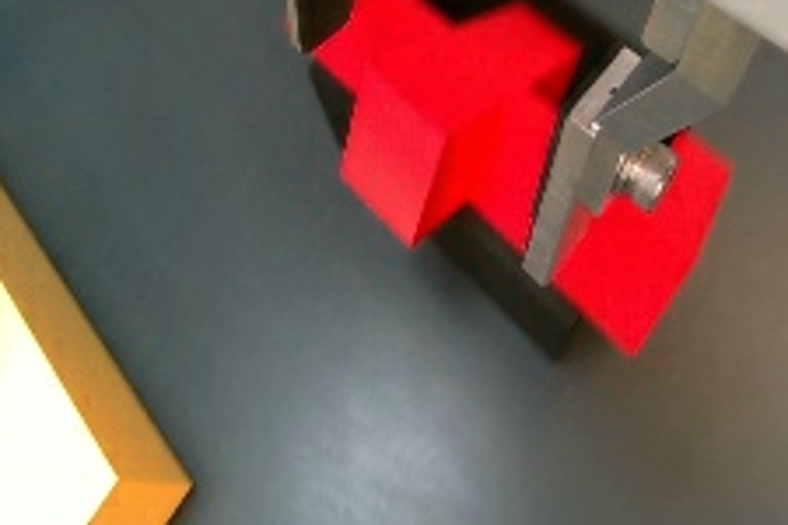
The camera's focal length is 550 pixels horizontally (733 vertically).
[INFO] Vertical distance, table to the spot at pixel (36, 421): 0.054 metres
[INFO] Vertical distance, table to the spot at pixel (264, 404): 0.000 metres
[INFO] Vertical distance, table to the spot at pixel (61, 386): 0.054 metres
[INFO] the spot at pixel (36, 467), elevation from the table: 0.054 metres
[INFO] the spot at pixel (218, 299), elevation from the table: 0.000 metres
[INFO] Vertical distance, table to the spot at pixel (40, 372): 0.054 metres
